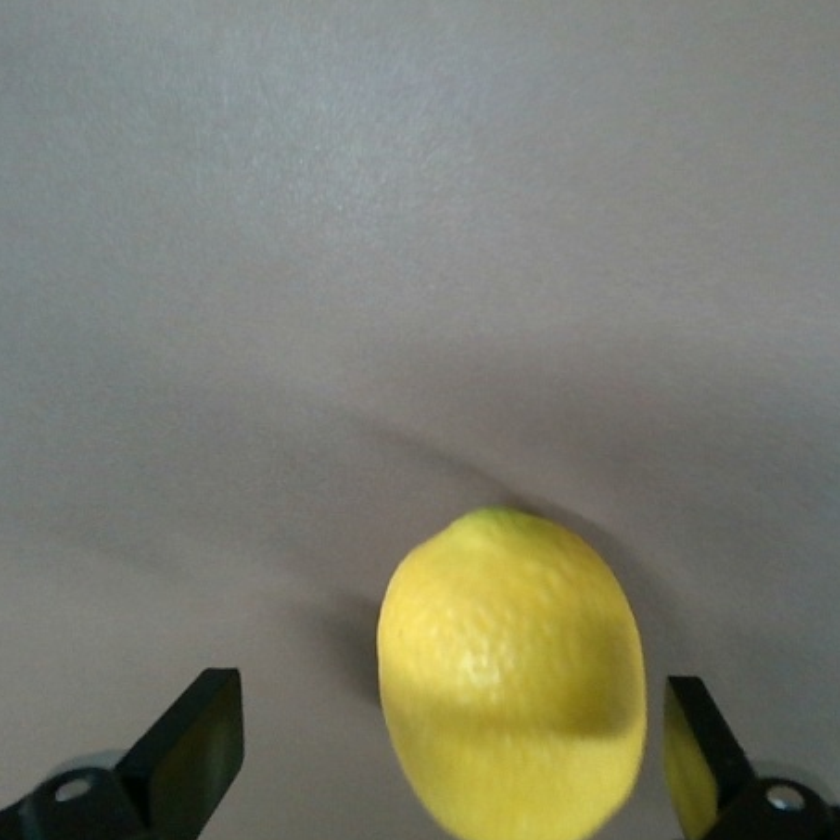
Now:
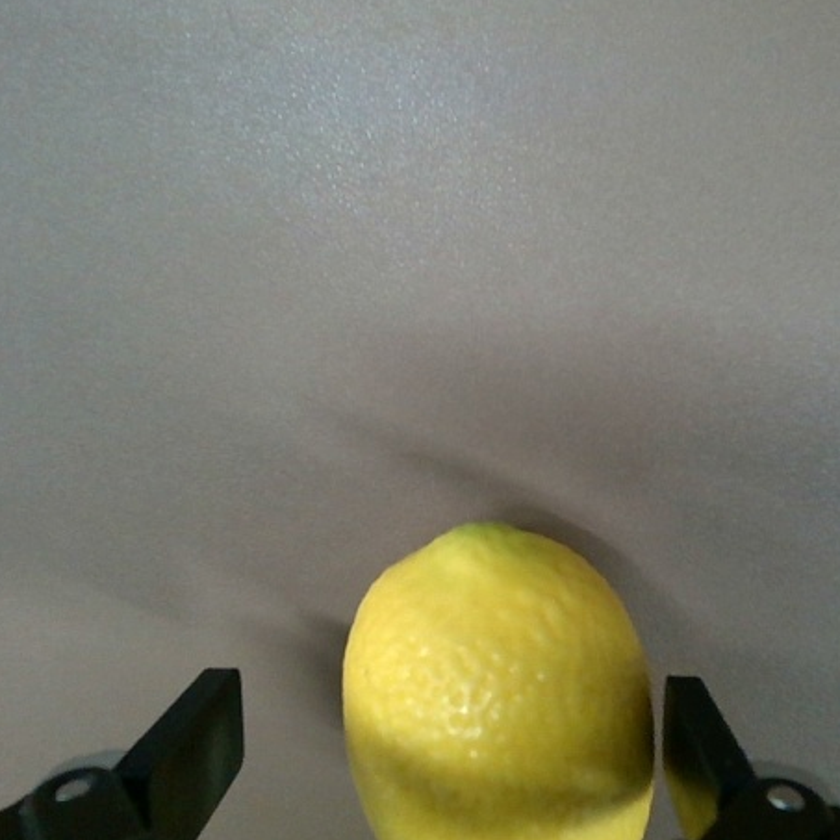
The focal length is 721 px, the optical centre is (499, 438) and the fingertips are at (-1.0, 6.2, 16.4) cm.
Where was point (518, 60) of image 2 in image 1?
[509, 114]
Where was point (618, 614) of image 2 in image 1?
[610, 582]
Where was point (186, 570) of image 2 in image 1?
[213, 556]
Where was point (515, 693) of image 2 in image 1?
[526, 645]
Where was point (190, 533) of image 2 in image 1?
[208, 521]
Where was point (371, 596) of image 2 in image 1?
[400, 571]
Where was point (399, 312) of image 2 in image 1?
[411, 330]
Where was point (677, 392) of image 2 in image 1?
[656, 393]
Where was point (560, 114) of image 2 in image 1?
[547, 158]
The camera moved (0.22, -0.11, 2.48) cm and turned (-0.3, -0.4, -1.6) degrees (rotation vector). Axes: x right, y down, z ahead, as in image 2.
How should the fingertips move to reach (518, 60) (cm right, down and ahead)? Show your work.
In image 1: (509, 114)
Lens distortion: small
Corrected for the turn = (509, 114) rotated by (0.3, 0.4, 1.6) degrees = (523, 110)
Disparity in y = 110 − 60 = 50 px
Pixels from centre = 110 − 438 = -328 px
Depth = (focal length × move down − pixels from centre × move ahead) / disparity = (721 × (-0.11) − (-328) × 2.48) / 50 = (-79.31 − (-813.44)) / 50 = 734.13 / 50 = 14.7 cm
Right of the camera = (x − centre x) × depth / focal length = (518 − 499) × 14.7 / 721 = 0.4 cm
Down from the camera = (y − centre y) × depth / focal length = (60 − 438) × 14.7 / 721 = -7.7 cm
From the fingertips = (right, down, depth) − fingertips = (0.4, -7.7, 14.7) − (-1.0, 6.2, 16.4) = (1.4, -13.9, -1.7) cm
Would closing now pinch that exact spot? no
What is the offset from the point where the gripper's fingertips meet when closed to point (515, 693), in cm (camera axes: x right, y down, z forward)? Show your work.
In image 1: (526, 645)
Lens distortion: small
Corrected for the turn = (526, 645) rotated by (0.3, 0.4, 1.6) degrees = (525, 642)
Disparity in y = 642 − 693 = -51 px
Pixels from centre = 642 − 438 = 204 px
Depth = (focal length × move down − pixels from centre × move ahead) / disparity = (721 × (-0.11) − 204 × 2.48) / (-51) = (-79.31 − 505.92) / (-51) = -585.23 / (-51) = 11.5 cm
Right of the camera = (x − centre x) × depth / focal length = (515 − 499) × 11.5 / 721 = 0.3 cm
Down from the camera = (y − centre y) × depth / focal length = (693 − 438) × 11.5 / 721 = 4.1 cm
From the fingertips = (right, down, depth) − fingertips = (0.3, 4.1, 11.5) − (-1.0, 6.2, 16.4) = (1.3, -2.1, -4.9) cm
Would closing now pinch that exact spot? no
